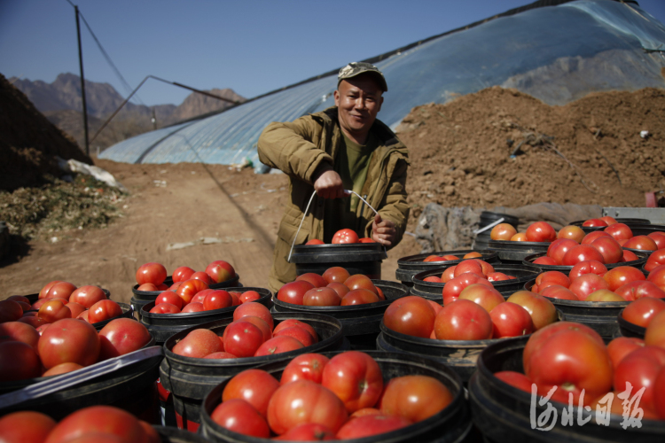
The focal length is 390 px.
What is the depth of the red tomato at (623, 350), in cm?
136.1
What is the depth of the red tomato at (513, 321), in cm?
180.2
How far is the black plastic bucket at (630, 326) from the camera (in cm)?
157.9
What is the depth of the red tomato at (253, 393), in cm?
143.0
